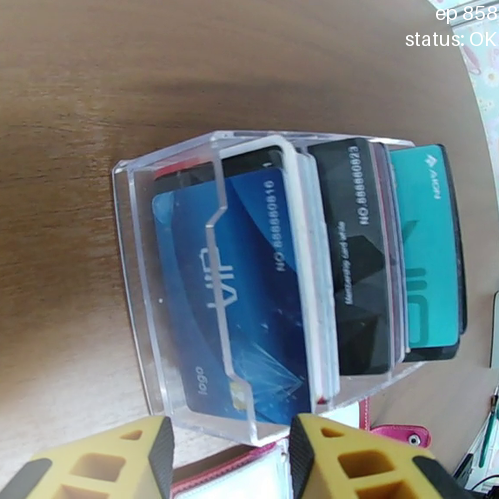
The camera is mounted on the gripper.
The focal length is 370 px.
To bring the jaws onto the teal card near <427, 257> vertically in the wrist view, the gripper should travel 19 millimeters up.
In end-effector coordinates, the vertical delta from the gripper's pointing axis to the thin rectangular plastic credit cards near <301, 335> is 12 millimeters up.
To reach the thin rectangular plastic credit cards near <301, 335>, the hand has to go right.
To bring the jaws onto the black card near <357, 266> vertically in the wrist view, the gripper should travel 25 millimeters up.
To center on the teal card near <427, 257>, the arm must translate right.
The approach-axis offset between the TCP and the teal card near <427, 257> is 56 millimeters.
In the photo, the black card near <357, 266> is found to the right of the gripper.
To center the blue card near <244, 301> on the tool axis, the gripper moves 0 millimeters to the left and 18 millimeters up.
